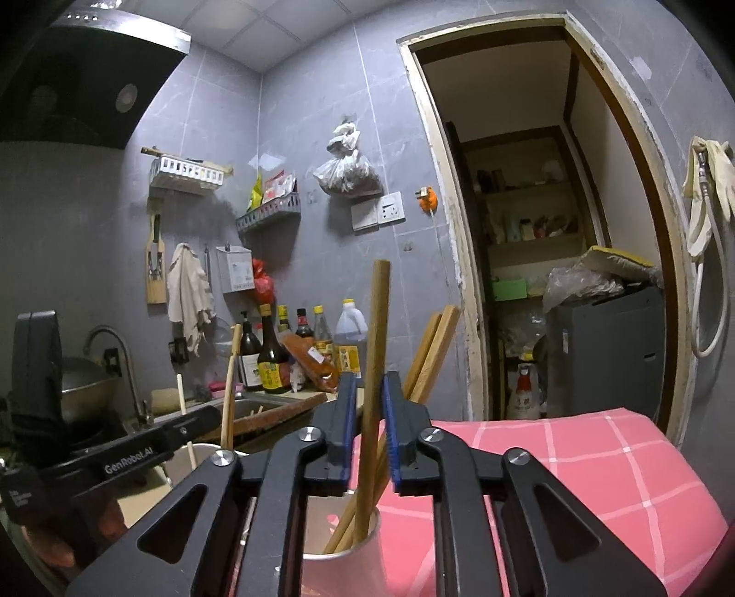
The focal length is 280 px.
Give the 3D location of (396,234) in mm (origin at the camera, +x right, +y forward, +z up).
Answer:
(94, 810, 213)

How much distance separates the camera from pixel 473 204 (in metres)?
1.519

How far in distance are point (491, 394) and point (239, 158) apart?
133.0 centimetres

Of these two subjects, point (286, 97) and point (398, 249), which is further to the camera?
point (286, 97)

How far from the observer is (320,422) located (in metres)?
0.088

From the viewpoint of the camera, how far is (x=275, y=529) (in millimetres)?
44

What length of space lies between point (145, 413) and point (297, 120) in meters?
1.180

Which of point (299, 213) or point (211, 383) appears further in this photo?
point (299, 213)

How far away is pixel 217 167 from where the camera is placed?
31.01 inches

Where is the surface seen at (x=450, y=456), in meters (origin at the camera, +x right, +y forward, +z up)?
(0.024, 0.067, -0.041)

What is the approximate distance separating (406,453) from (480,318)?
0.737 metres

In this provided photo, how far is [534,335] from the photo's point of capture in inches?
65.30

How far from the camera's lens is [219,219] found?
3.059 ft

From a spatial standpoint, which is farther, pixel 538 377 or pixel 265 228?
pixel 538 377

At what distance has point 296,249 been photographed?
0.998 m

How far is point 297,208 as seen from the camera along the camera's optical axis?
0.962 metres

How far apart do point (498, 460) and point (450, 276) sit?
721 mm
